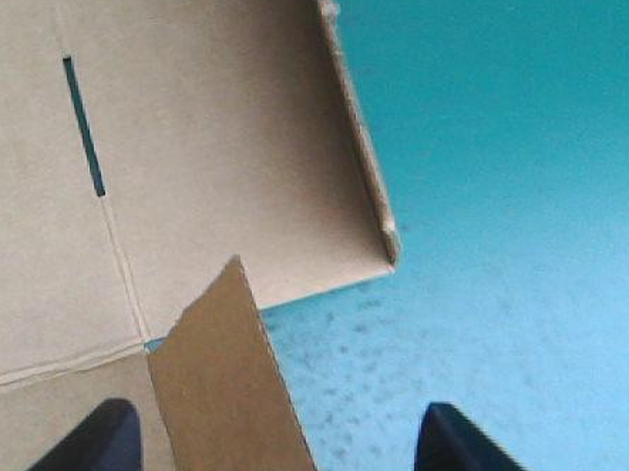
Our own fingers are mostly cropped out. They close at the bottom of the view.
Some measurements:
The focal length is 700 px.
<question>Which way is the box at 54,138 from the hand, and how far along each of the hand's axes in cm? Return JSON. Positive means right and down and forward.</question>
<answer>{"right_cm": -8.6, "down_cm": -2.2, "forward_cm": 17.3}</answer>
